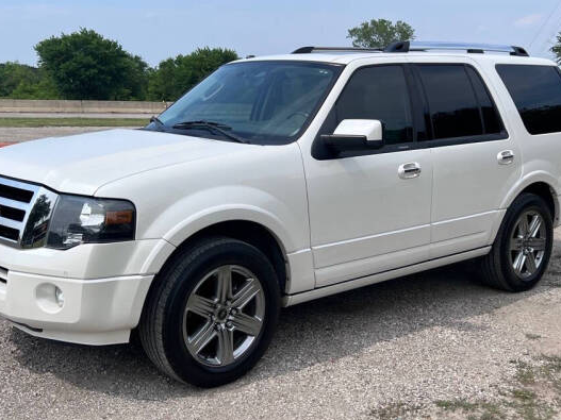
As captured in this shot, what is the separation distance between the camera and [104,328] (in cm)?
358

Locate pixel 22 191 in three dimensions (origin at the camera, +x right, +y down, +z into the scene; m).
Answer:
(-1.36, -0.10, 3.71)

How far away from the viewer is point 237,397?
3897mm

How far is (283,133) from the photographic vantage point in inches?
173

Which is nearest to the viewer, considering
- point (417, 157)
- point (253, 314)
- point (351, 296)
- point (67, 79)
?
point (253, 314)

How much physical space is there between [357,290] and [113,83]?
74.5 meters

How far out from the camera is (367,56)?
4811mm

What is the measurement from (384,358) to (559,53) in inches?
2783

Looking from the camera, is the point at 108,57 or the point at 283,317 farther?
the point at 108,57

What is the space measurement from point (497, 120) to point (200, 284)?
2998 millimetres

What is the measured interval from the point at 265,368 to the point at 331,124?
156 cm

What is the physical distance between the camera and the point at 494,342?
4.78m

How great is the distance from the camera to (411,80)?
16.5 feet

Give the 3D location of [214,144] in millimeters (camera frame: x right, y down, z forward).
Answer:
(-398, -399, 4240)

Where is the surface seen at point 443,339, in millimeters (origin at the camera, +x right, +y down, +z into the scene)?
(1104, 880, 4816)

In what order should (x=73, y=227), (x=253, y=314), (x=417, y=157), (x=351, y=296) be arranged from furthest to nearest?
(x=351, y=296), (x=417, y=157), (x=253, y=314), (x=73, y=227)

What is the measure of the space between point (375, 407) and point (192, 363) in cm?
101

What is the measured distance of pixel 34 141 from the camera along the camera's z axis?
15.1 ft

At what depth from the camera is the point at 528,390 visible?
4.05 m

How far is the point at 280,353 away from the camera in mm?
4516

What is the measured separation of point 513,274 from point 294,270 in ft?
7.98

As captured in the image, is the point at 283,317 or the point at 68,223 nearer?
the point at 68,223

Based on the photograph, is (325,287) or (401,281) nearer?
(325,287)
